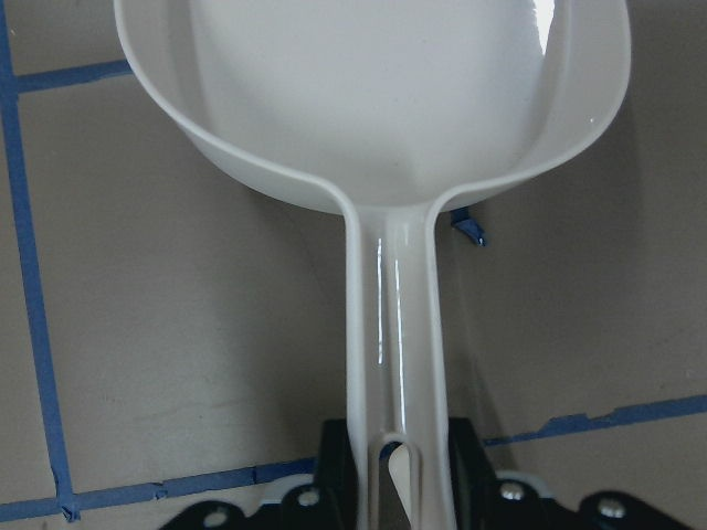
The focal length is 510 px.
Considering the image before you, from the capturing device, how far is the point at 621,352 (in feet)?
0.950

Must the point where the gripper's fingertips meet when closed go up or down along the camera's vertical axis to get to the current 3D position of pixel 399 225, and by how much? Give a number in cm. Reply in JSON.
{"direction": "up", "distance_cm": 7.1}

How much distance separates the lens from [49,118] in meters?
0.291

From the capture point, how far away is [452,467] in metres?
0.141

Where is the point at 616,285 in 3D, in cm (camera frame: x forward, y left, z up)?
(29.0, -14.7, -1.0)

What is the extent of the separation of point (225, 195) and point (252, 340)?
8.3cm

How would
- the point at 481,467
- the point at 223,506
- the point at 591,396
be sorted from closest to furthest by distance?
1. the point at 223,506
2. the point at 481,467
3. the point at 591,396

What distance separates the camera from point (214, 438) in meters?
0.289

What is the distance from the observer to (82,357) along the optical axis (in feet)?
0.950

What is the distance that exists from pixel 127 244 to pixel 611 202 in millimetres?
275

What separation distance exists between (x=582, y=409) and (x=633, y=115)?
6.66 inches

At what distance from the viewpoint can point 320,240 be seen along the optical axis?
0.290 metres

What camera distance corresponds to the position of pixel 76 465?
28.9cm

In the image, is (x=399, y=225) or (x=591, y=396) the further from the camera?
(x=591, y=396)

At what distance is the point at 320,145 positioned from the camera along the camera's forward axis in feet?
0.772

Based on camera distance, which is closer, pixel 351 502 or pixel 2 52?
pixel 351 502

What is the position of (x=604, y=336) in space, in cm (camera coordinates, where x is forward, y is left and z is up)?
(29.0, -14.0, -3.9)

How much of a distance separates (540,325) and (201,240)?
19.8cm

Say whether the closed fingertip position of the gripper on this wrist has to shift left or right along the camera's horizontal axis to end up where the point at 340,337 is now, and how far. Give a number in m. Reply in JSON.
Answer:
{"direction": "left", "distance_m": 0.021}

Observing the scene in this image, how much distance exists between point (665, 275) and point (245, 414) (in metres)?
0.250

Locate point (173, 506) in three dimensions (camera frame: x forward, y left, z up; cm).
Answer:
(28.9, 10.3, -13.5)

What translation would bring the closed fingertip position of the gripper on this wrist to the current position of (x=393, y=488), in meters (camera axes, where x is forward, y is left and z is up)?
(0.005, 0.000, -0.014)

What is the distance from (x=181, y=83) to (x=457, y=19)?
0.132 meters

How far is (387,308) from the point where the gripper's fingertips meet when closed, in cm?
4.5

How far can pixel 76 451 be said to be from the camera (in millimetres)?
289

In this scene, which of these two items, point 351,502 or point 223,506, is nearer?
point 223,506

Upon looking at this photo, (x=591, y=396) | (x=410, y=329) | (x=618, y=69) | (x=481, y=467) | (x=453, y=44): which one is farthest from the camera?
(x=591, y=396)
